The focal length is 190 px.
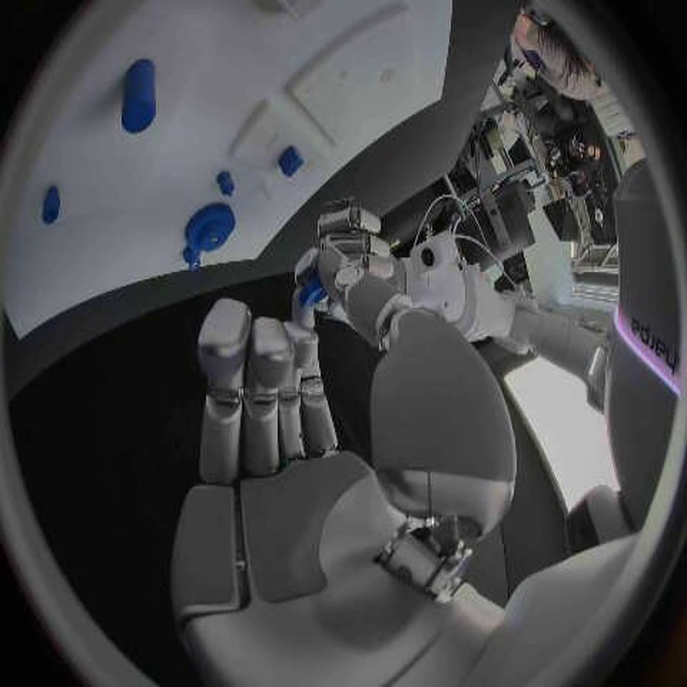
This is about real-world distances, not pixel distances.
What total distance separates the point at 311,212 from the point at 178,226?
24.7 cm

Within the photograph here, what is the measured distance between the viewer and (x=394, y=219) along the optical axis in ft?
4.04

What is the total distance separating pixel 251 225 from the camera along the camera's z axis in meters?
0.25

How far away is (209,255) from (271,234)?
0.390 feet

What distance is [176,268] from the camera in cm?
19.8

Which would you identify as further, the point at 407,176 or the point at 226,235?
the point at 407,176

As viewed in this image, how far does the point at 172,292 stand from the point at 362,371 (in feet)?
4.73

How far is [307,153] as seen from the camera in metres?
0.18

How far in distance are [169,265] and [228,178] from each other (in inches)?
5.07

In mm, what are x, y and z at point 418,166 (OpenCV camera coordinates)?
(193, -339, 365)

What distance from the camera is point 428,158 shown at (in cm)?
33.7

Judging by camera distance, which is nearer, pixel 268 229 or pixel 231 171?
pixel 231 171

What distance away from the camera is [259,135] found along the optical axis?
4.79 inches

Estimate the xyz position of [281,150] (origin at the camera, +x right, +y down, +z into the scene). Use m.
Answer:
(-0.058, -0.156, 0.153)

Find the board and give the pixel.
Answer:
(215, 88)

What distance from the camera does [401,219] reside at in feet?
4.03

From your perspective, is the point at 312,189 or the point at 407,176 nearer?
the point at 312,189

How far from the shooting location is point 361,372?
154.2 centimetres
